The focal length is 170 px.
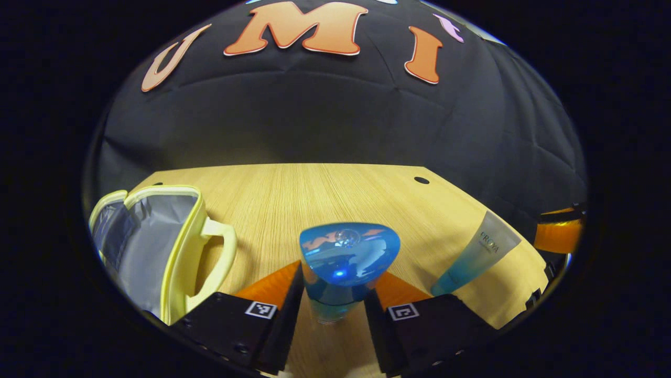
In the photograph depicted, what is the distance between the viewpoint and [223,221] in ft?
0.82

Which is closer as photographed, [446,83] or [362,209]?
[362,209]

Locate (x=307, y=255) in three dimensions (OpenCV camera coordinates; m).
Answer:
(-0.014, 0.036, 0.078)

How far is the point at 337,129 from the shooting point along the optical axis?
1.484 ft

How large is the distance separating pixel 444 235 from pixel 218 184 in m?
0.54

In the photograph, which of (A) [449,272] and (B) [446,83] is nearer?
(A) [449,272]

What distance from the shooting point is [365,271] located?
73 millimetres

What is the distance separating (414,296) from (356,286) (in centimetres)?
4.9

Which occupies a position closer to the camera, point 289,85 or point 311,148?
point 289,85

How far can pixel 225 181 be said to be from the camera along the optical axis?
38.5 cm

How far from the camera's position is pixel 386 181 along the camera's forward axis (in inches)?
18.15

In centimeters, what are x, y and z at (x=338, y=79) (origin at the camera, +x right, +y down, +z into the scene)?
(1.0, -34.0, 34.8)

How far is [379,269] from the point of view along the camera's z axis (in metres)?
0.07

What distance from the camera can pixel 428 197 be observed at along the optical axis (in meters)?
0.40

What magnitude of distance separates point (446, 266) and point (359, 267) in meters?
0.23

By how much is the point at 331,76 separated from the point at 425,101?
336mm

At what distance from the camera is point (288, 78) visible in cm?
32.1

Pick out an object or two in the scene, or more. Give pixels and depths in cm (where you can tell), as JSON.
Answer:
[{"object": "blue bottle", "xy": [348, 257], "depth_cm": 7.6}, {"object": "clear-to-blue tube", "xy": [474, 254]}, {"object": "small yellow suitcase", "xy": [181, 247]}]
